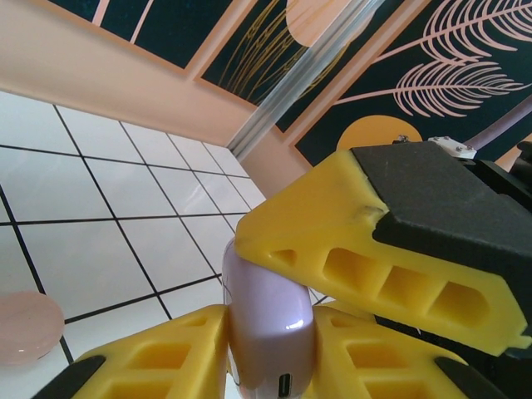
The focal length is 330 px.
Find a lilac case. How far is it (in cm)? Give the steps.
Location: (268, 332)
Opposite edges: (229, 321), (313, 316)
Apparent size = √((313 - 229)² + (321 - 316)²) = 84 px
Real size ≈ 2.0 cm
Depth = focal length × real size / apparent size = 330 × 2.0 / 84 = 7.9 cm
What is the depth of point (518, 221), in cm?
6.5
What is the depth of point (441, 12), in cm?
62.8
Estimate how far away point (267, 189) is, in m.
0.812
